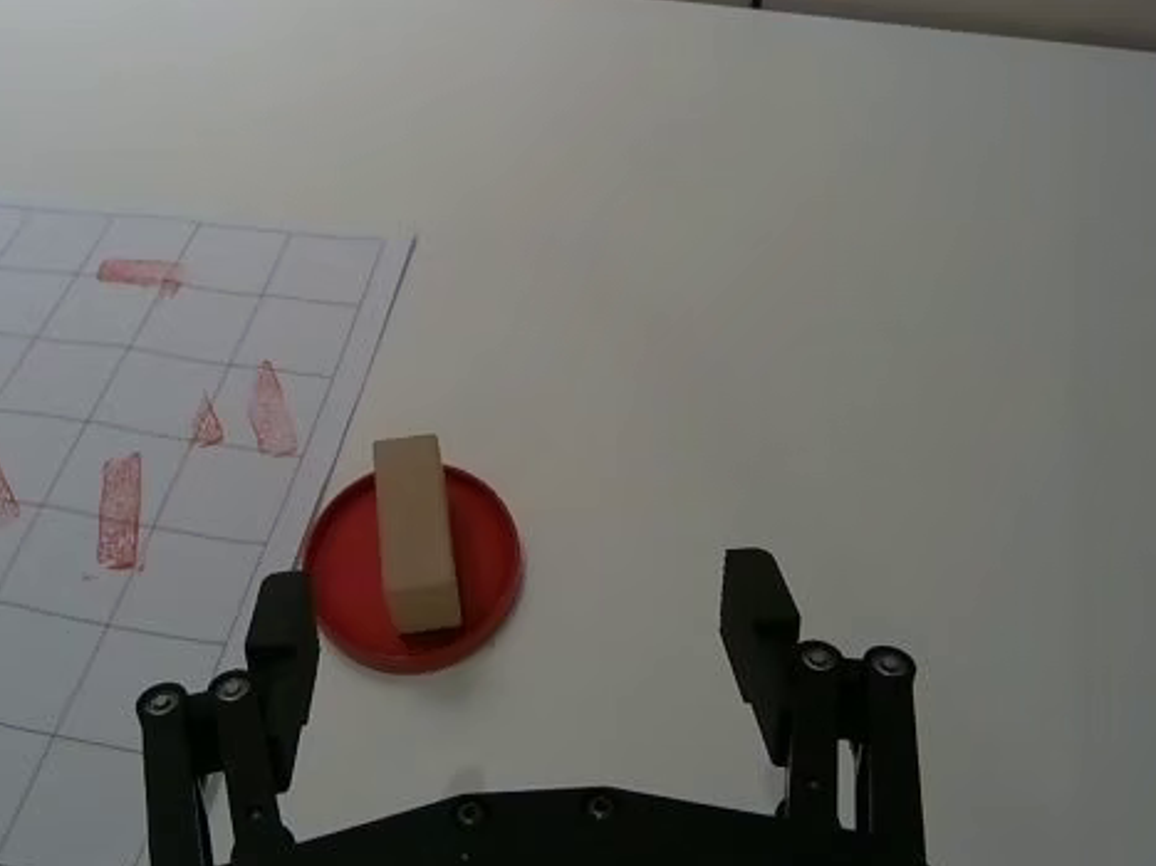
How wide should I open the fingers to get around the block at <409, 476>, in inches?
roughly 0.7 inches

